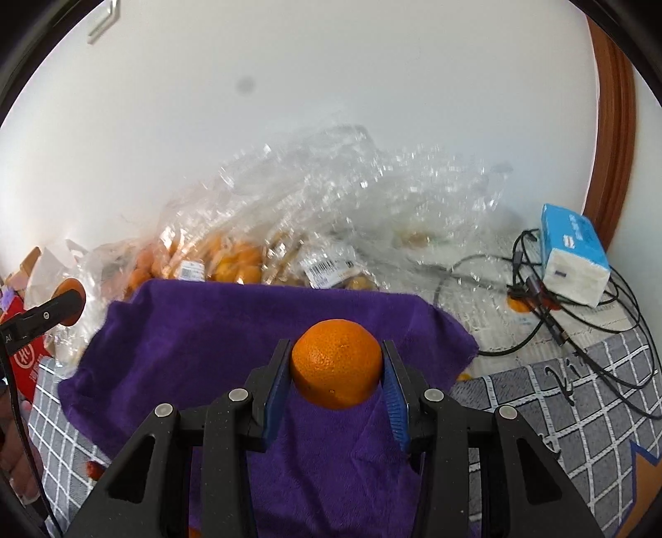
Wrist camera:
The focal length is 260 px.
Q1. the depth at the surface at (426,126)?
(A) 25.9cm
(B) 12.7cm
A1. A

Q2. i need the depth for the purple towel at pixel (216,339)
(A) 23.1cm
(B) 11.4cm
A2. A

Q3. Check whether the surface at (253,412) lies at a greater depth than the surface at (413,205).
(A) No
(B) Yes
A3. A

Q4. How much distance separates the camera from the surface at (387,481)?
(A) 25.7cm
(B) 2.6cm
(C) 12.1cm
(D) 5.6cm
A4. C

